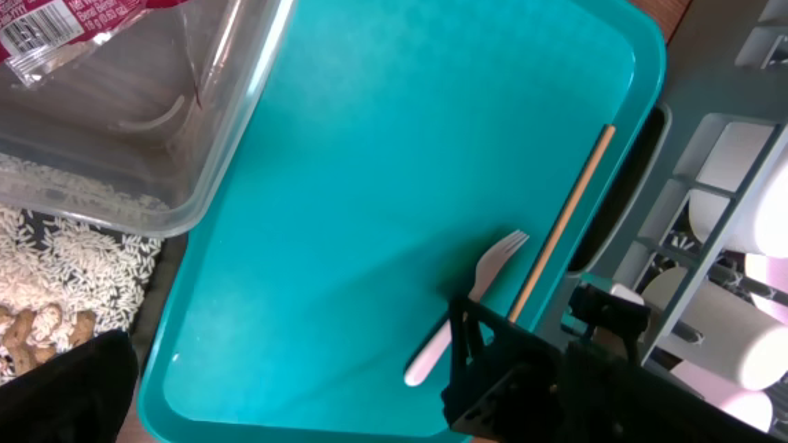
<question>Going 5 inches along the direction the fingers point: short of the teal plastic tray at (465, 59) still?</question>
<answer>yes</answer>
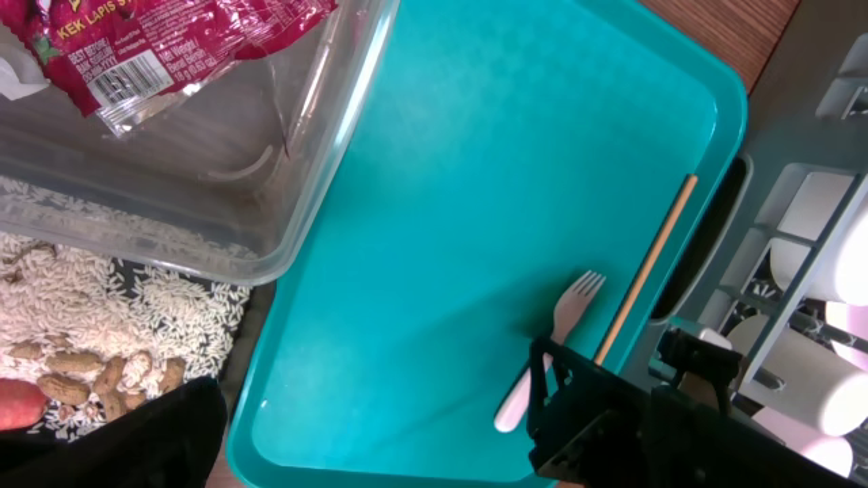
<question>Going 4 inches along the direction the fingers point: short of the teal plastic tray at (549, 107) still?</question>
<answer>yes</answer>
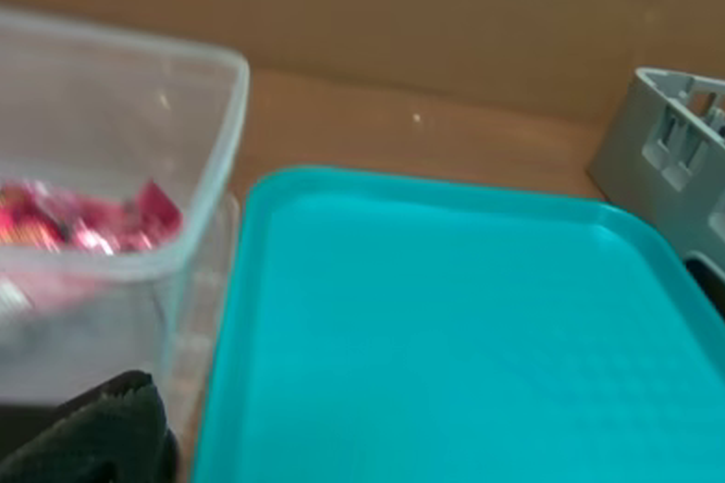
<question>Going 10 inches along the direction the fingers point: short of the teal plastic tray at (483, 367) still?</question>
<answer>no</answer>
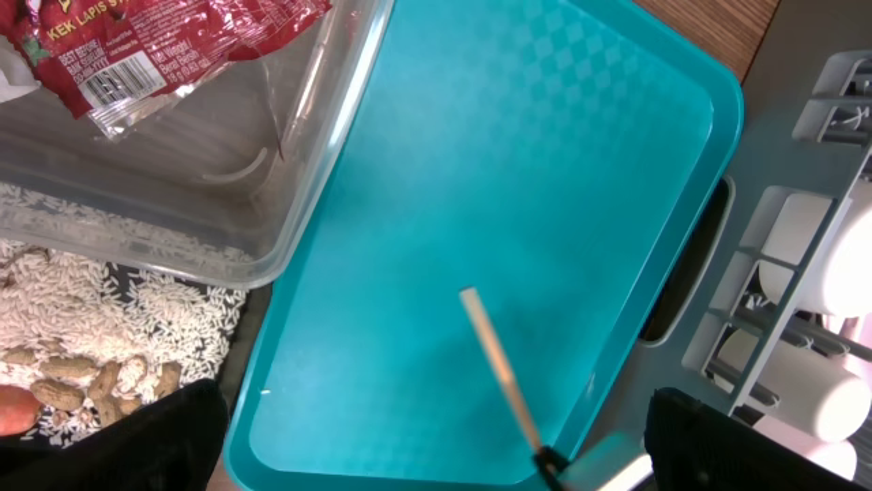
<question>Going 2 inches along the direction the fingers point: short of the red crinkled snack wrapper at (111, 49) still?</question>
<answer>yes</answer>
